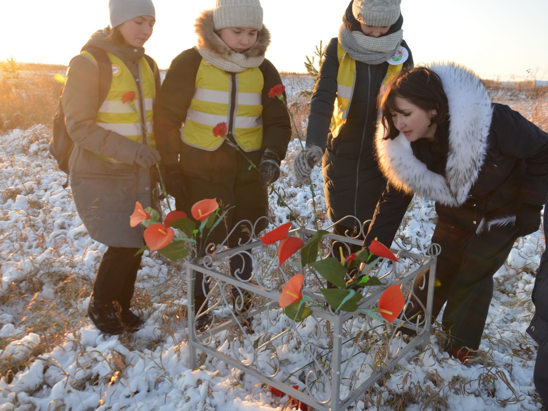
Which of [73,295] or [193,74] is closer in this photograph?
[193,74]

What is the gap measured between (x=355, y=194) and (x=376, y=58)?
2.53ft

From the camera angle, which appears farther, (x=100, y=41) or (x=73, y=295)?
(x=73, y=295)

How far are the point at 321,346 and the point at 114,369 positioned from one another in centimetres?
106

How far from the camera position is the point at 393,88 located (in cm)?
175

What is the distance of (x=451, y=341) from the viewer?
6.95 feet

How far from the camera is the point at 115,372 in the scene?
1.87 metres

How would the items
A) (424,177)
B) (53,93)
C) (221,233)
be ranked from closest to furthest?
(424,177)
(221,233)
(53,93)

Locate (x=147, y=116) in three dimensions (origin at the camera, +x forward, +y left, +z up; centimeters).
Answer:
(211, 67, 47)

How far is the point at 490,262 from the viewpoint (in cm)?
190

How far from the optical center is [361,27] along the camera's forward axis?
2.19 metres

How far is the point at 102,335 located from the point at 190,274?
0.75 m

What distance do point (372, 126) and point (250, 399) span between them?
1.57 meters

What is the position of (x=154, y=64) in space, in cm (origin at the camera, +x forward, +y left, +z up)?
(227, 67, 80)

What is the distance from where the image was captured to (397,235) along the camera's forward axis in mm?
3782

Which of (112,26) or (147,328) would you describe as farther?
(147,328)

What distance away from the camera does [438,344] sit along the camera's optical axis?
2168 millimetres

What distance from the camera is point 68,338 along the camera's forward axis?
216cm

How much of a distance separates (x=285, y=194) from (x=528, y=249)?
2.18 m

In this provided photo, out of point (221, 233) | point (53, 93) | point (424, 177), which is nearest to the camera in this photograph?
point (424, 177)

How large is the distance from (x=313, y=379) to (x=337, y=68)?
1660 mm

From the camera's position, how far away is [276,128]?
2.25 meters

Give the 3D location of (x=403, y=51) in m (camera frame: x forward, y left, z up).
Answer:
(2.28, -0.74, 0.87)
